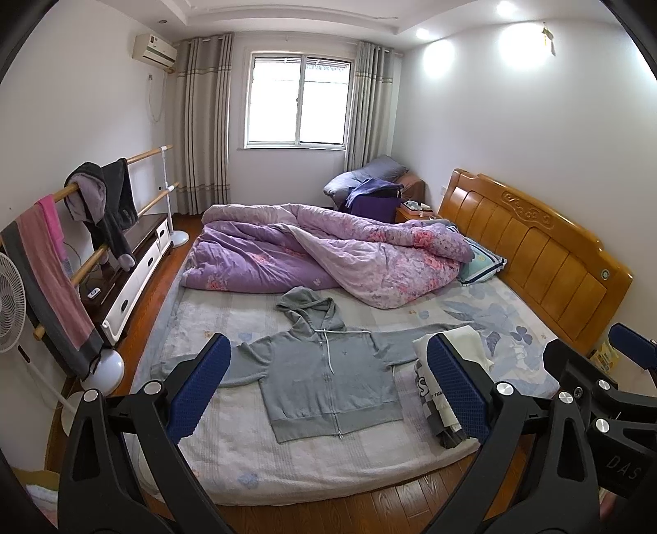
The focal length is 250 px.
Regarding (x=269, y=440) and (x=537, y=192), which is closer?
(x=269, y=440)

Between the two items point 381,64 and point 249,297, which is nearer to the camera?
point 249,297

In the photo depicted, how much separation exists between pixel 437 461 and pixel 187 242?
294.4cm

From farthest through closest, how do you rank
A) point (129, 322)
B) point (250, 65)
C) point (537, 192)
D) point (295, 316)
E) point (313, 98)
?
1. point (313, 98)
2. point (250, 65)
3. point (129, 322)
4. point (537, 192)
5. point (295, 316)

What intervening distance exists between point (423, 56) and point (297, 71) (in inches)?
66.66

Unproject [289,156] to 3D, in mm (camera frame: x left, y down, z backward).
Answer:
(530, -1448, -3163)

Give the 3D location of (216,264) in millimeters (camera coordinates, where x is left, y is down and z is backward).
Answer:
(572, 2, -1194)

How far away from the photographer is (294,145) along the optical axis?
10.448 feet

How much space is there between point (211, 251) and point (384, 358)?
101.3 centimetres

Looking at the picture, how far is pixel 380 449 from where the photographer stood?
594 millimetres

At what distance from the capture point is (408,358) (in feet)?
3.01

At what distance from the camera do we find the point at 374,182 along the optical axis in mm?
2652

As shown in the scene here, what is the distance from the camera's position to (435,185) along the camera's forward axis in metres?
2.50

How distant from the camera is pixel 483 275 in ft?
4.68

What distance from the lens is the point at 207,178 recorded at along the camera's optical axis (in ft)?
9.72

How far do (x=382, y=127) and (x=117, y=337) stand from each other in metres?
3.84

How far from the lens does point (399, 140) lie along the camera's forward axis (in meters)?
3.15

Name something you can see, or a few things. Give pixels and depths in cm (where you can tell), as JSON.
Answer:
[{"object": "grey zip hoodie", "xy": [324, 378], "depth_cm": 82.5}, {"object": "clothes rail", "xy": [90, 264]}]
